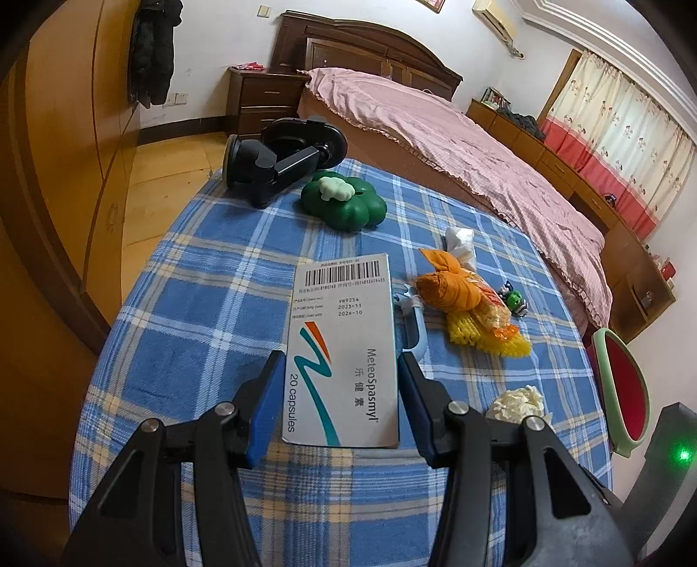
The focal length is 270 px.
Estimate the camera's range to the spot at pixel (231, 452). Give it in m.
0.061
Camera distance of the spot at pixel (282, 74)? Give it in m.
1.182
Depth reading at the spot at pixel (291, 125)? Give it in m.
0.291
Could you estimate how far the spot at pixel (559, 192) is from the camera? Give it in m.
2.104
Determine the distance from the spot at pixel (337, 291) to the spot at pixel (291, 125). Give it in m.
0.275
Which sits in front relative to the camera, the spot at pixel (175, 436) or the spot at pixel (277, 252)?
spot at pixel (175, 436)
